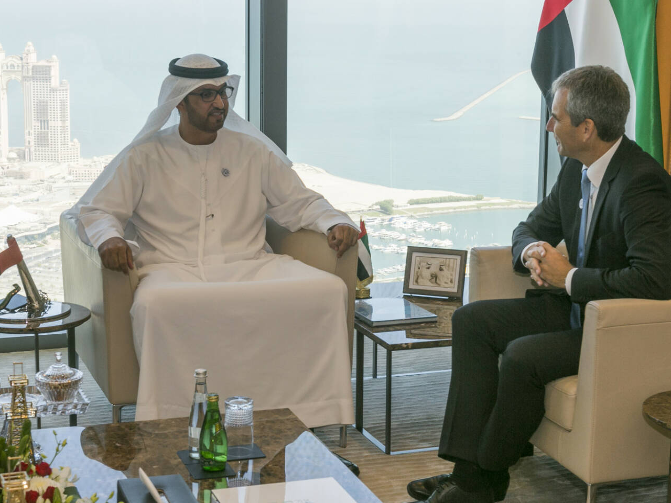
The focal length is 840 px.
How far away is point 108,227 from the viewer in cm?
309

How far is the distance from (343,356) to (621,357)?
107 centimetres

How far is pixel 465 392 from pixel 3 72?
9.05 feet

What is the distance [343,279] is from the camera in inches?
129

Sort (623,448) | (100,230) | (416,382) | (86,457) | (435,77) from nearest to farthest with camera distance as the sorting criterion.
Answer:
(86,457) < (623,448) < (100,230) < (416,382) < (435,77)

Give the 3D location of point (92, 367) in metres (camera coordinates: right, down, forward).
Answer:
(-0.94, 0.45, 3.26)

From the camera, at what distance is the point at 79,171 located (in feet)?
13.9

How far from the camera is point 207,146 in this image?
11.7 feet

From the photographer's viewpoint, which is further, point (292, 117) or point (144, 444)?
point (292, 117)

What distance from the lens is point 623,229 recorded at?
8.60ft

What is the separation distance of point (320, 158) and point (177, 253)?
1375mm

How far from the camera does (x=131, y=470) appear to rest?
6.38 feet

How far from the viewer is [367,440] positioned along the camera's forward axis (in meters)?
3.26

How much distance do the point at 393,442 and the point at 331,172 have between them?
1857 millimetres

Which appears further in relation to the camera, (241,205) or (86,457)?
(241,205)

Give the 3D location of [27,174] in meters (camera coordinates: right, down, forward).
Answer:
(-1.52, -0.38, 4.16)

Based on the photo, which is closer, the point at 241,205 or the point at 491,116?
the point at 241,205

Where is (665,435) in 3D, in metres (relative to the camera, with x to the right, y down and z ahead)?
(0.99, 0.55, 2.51)

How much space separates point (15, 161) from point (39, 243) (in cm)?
43

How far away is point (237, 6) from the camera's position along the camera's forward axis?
4359 millimetres

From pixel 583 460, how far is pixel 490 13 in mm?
3137

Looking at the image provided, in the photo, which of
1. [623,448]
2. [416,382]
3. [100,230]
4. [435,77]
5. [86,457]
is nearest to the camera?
[86,457]

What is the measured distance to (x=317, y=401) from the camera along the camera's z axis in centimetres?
312
